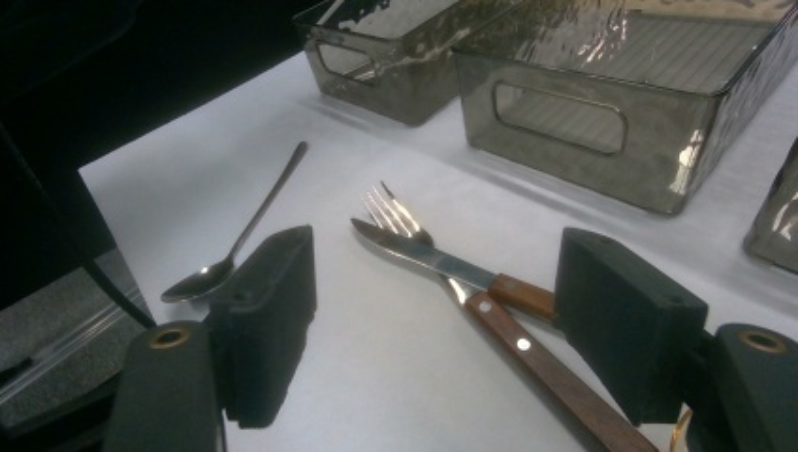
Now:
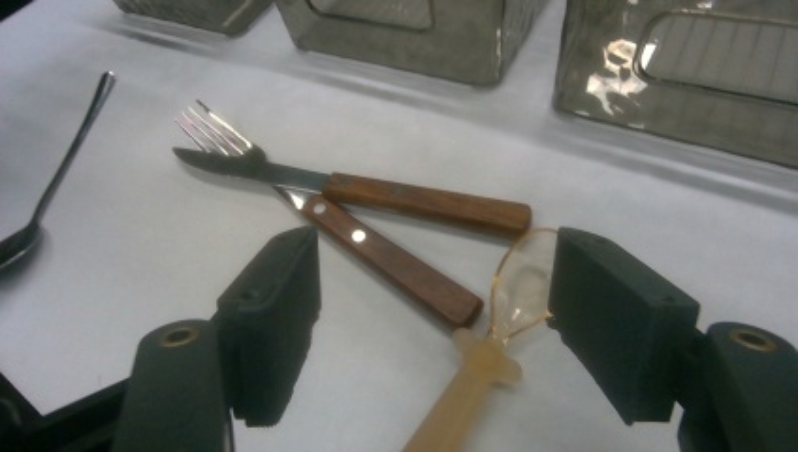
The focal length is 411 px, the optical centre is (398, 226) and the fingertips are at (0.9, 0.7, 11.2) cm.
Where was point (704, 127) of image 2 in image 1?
out of view
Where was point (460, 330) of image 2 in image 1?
out of view
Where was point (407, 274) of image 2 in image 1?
[574, 398]
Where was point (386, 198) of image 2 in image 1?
[554, 312]
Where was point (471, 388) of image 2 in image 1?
out of view
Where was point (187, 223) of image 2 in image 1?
[354, 289]
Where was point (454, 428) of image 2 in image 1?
out of view
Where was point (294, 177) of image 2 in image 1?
[461, 269]
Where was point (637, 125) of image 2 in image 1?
out of view
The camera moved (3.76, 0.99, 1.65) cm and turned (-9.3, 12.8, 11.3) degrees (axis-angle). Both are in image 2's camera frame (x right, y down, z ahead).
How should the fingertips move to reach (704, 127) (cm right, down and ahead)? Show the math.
Match in image 1: out of view, so can't triangulate
Estimated depth: about 17.7 cm
Right of the camera: about 13.4 cm
Down from the camera: about -4.3 cm
Offset = (right, down, depth) - fingertips = (13.4, -4.3, 17.7) - (0.9, 0.7, 11.2) = (12.5, -5.0, 6.5) cm
Between the fingers? no
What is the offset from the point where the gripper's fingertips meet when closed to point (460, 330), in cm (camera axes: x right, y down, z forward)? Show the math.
Match in image 1: out of view, so can't triangulate
Estimated depth: about 15.3 cm
Right of the camera = (x - centre x) * depth / focal length = (460 - 398) * 15.3 / 411 = 2.3 cm
Down from the camera = (y - centre y) * depth / focal length = (330 - 226) * 15.3 / 411 = 3.9 cm
Offset = (right, down, depth) - fingertips = (2.3, 3.9, 15.3) - (0.9, 0.7, 11.2) = (1.4, 3.2, 4.1) cm
Between the fingers? no
